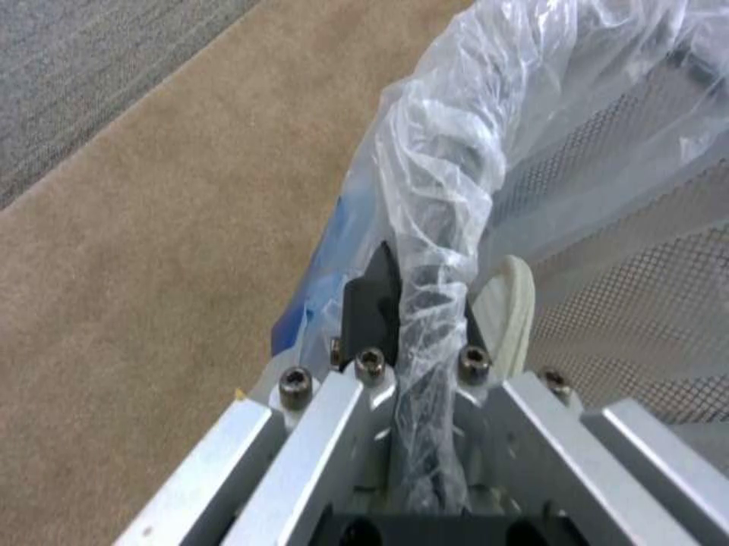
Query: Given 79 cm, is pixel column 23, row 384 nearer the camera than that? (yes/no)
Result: Yes.
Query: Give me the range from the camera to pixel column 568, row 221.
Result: Approx. 19.5 cm.
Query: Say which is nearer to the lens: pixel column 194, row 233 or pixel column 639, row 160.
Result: Pixel column 639, row 160.
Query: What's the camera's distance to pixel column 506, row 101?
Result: Approx. 12.5 cm.
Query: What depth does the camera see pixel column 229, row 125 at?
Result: Approx. 60.1 cm.
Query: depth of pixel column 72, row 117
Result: Approx. 55.8 cm.
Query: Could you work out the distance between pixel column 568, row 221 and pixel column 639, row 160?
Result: Approx. 3.7 cm.
